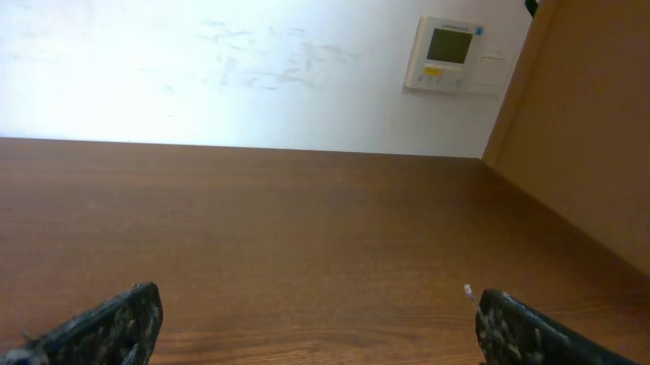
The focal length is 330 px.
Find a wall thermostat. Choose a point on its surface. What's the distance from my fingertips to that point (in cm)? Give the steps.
Where the fingertips would meet: at (321, 302), depth ≈ 9.5 cm
Wall thermostat: at (447, 53), depth ≈ 61.7 cm
Ahead = object depth − fingertip depth = 61.7 − 9.5 = 52.2 cm
Right of the fingertips ≈ 23.6 cm
Down from the fingertips ≈ -27.6 cm
Distance = √(ahead² + right² + down²) = √(52.2² + 23.6² + (-27.6)²) = 63.6 cm
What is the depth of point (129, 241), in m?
0.36
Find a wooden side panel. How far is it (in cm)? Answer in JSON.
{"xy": [589, 133], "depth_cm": 54.4}
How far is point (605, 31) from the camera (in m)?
0.53
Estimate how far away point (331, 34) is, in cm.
55.5
